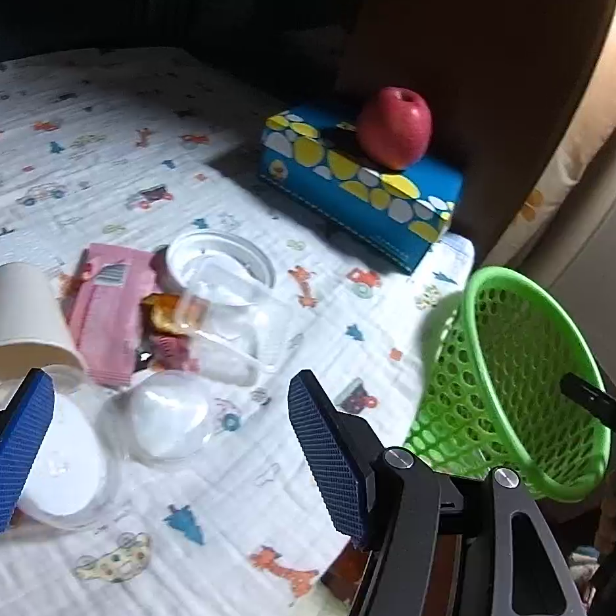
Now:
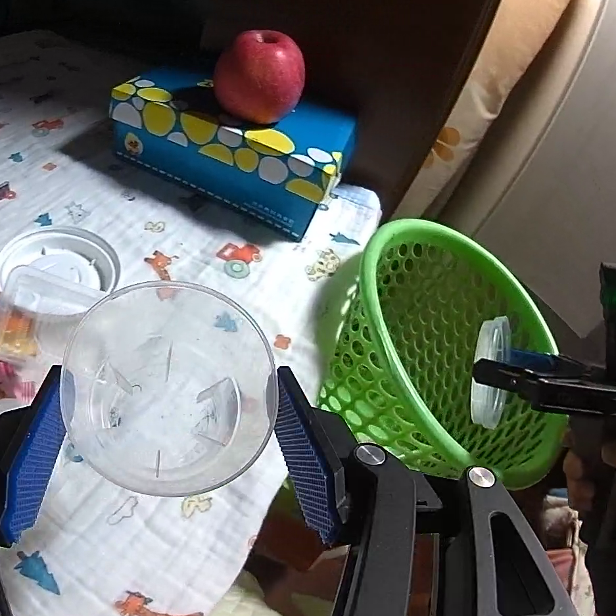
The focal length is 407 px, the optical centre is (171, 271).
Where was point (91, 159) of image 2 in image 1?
[237, 177]
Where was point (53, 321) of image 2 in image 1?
[222, 310]
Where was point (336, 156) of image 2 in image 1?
[450, 205]
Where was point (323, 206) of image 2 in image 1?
[431, 248]
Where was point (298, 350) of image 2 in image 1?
[408, 363]
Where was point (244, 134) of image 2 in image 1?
[380, 176]
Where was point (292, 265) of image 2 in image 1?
[405, 294]
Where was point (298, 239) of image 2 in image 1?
[409, 273]
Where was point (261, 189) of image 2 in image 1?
[387, 226]
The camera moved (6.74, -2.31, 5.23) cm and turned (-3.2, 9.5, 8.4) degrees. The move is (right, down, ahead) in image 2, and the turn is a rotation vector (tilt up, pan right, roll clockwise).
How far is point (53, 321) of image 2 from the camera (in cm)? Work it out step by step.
Match in image 1: (222, 310)
Lens distortion: small
Corrected for the turn = (222, 310) rotated by (3.2, -9.5, -8.4) degrees = (158, 284)
Parallax in x = 158 - 53 = 105 px
Pixels from centre = 158 - 171 = -13 px
Depth = (focal length × move right - pixels from centre × move ahead) / parallax = (407 × 6.74 - (-13) × 5.23) / 105 = (2743.18 - (-67.99)) / 105 = 2811.17 / 105 = 26.8 cm
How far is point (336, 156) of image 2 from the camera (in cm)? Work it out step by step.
Match in image 1: (450, 205)
Lens distortion: too large to triangulate
Estimated depth ≈ 32.3 cm
